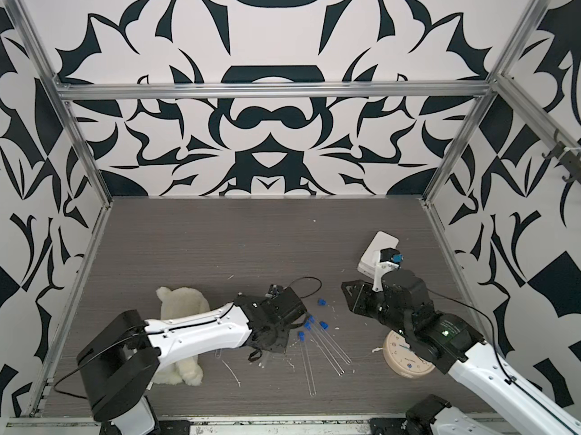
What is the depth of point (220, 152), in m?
1.123
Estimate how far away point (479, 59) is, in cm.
90.5
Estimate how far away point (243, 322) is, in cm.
57.1
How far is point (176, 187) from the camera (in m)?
1.238
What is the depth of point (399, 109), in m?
1.017
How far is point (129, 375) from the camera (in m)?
0.430
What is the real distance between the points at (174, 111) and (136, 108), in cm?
11.2
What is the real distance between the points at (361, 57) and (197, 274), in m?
0.747
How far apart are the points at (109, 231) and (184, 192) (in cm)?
29.1
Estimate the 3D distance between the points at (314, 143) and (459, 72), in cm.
43.2
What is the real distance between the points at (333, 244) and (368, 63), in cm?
52.0
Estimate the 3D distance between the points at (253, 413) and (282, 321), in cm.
29.5
